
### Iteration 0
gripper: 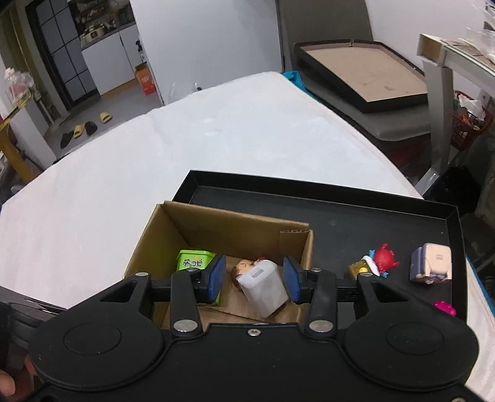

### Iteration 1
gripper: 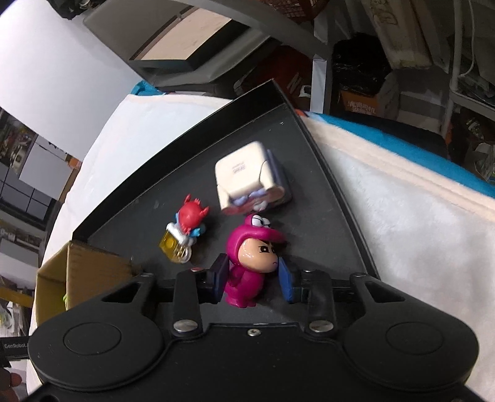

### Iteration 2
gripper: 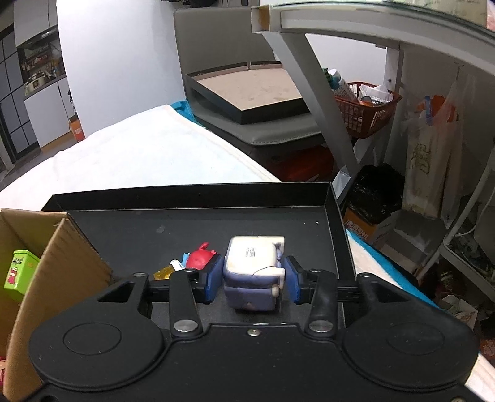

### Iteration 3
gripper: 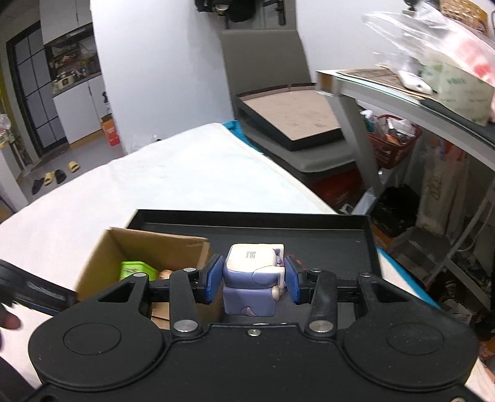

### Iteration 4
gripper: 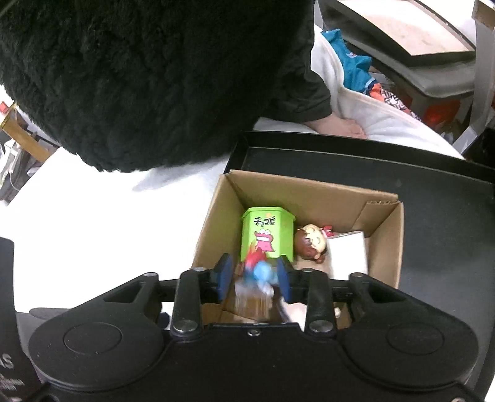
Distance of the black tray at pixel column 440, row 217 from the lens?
22.0 cm.

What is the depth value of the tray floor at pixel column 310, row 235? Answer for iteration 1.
16.5 cm.

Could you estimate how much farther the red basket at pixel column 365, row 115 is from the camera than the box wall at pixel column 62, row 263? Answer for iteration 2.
26.8 cm.

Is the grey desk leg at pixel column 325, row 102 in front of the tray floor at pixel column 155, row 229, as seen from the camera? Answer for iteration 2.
No.

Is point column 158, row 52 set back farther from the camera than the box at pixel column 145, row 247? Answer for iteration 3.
Yes.

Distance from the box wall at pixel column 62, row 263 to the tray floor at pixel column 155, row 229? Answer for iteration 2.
12.8 cm.

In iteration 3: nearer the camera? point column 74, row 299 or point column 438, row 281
Point column 74, row 299.

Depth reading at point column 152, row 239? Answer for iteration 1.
24.6 cm.

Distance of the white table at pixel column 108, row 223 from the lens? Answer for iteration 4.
34.2 cm.

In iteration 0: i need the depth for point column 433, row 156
44.9 cm.

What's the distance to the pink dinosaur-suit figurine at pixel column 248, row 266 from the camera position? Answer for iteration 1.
13.1 cm.

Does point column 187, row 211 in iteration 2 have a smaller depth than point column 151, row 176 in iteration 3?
Yes.

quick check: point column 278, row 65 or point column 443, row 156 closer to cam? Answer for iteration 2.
Point column 443, row 156.

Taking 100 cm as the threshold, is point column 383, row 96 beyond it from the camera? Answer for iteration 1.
No.

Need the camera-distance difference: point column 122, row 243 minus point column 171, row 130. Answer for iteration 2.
-23.2 cm.

